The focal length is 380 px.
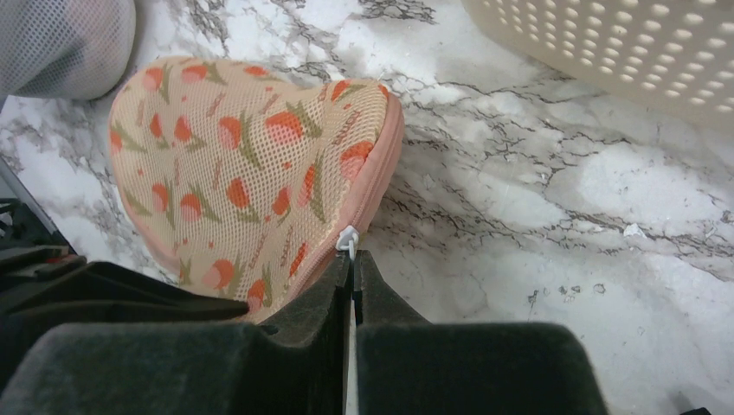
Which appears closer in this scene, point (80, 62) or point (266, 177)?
point (266, 177)

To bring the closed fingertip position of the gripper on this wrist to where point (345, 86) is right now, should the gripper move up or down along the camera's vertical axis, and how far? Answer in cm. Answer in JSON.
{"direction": "up", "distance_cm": 8.9}

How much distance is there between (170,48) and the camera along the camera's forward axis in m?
0.39

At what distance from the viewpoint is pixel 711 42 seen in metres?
0.13

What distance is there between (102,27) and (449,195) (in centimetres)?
38.0

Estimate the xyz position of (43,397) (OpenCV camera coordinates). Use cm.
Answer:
(-2.6, 1.5, 3.0)

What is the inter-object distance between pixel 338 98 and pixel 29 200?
1.660ft

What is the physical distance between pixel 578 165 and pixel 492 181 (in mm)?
50

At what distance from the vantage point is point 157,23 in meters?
0.40

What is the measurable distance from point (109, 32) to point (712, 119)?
489 millimetres

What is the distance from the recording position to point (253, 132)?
24.4 cm

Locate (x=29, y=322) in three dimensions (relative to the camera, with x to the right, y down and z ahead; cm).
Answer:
(-9.9, 3.3, 10.8)

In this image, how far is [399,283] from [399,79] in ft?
0.49

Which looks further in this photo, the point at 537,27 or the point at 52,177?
the point at 52,177

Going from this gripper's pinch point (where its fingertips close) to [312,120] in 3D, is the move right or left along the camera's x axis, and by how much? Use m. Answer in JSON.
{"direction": "left", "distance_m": 0.028}

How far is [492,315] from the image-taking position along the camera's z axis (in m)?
0.23

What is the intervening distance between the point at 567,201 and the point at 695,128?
0.242ft

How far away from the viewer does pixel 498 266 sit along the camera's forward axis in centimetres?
23.6

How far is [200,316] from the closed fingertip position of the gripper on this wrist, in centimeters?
9.0

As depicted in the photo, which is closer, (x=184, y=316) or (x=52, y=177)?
(x=184, y=316)

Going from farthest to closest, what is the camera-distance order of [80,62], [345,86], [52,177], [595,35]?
[52,177] > [80,62] > [345,86] > [595,35]

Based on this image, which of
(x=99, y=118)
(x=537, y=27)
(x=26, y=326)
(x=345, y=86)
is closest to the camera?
(x=26, y=326)

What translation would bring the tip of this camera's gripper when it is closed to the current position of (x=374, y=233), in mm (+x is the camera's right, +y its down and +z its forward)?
(10, -1, 125)

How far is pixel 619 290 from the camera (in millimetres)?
208

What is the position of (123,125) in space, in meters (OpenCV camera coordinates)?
(-0.192, -0.066, 0.289)

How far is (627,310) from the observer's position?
0.21 meters

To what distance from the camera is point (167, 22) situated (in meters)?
0.40
